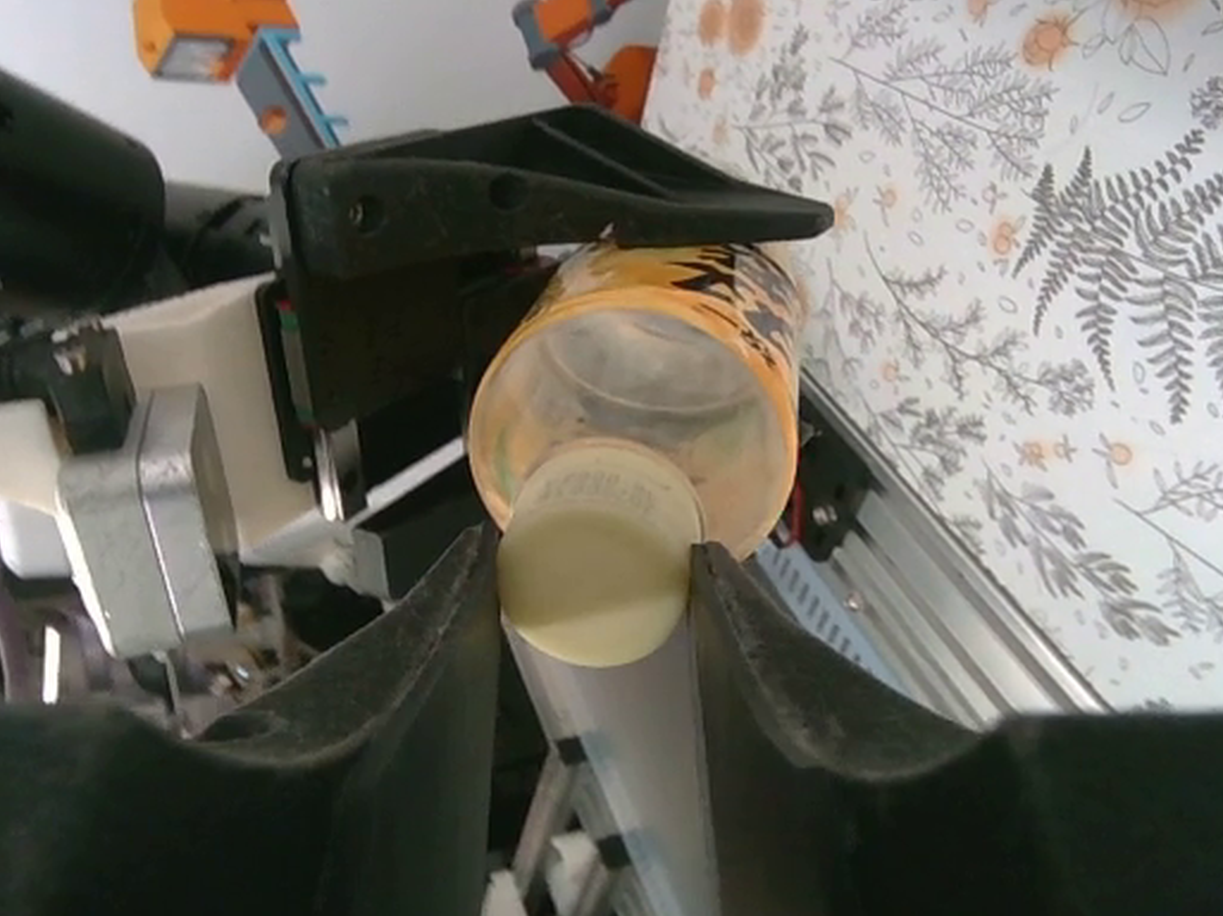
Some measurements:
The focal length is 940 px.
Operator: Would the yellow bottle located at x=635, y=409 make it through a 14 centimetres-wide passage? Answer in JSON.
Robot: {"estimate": true}
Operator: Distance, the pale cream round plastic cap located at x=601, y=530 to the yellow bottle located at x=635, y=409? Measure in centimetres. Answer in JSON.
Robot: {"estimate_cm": 4.0}
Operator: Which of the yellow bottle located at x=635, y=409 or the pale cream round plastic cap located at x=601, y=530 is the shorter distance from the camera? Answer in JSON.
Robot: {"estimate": "pale cream round plastic cap"}
